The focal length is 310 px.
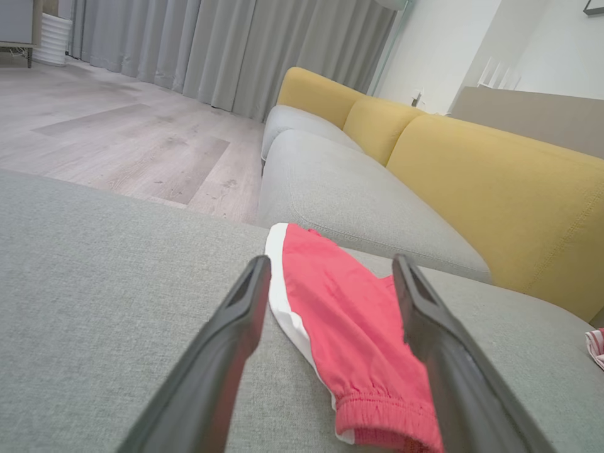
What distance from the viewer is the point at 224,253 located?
0.332 m

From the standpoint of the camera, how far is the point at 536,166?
0.758 meters

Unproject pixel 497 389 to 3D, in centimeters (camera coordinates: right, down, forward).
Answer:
(3.9, 3.2, 5.6)

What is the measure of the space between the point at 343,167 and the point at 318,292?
80.2 centimetres

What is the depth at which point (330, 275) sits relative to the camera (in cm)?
28.5

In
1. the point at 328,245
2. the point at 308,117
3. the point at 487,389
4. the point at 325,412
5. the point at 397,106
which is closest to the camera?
the point at 487,389

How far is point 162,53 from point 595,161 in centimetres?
363.1

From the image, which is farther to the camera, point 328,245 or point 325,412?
point 328,245

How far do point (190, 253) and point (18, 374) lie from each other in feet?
0.522

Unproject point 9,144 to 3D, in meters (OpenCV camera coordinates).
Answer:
(-1.076, -0.303, 1.191)

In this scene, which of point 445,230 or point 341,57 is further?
point 341,57

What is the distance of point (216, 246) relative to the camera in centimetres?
34.1

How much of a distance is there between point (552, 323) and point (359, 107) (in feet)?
7.481

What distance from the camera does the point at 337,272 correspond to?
0.288 meters

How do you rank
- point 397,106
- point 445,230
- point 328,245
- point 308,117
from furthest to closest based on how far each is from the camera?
point 308,117 > point 397,106 > point 445,230 > point 328,245

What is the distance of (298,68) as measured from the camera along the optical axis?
2692 mm

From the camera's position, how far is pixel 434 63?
6.874 ft

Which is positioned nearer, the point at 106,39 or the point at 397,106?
the point at 397,106

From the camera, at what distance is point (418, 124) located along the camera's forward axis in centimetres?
146.9

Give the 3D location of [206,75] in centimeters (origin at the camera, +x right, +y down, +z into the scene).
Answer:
(-97.0, -155.0, 328.9)

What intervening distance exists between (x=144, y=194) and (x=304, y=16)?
9.386 ft

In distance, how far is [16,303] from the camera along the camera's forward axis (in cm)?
20.5

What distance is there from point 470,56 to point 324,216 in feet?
5.577
